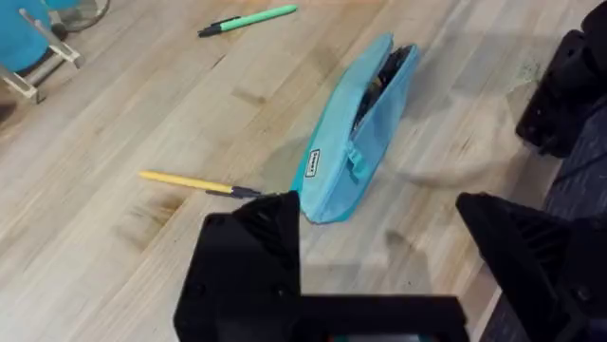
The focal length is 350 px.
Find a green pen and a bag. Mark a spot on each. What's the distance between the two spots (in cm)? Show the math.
Green pen: pixel (234, 23), depth ≈ 48.3 cm
Bag: pixel (361, 115), depth ≈ 36.8 cm
Difference in the image plane ≈ 21.6 cm
Depth difference = 48.3 - 36.8 = 11.5 cm
Distance = sqrt(difference in the image plane^2 + depth difference^2) = sqrt(21.6^2 + 11.5^2) = 24.5 cm
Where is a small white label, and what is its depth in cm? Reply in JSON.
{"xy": [315, 155], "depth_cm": 37.8}
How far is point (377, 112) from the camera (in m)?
0.357
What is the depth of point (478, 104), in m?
0.464
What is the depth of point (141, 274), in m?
0.382
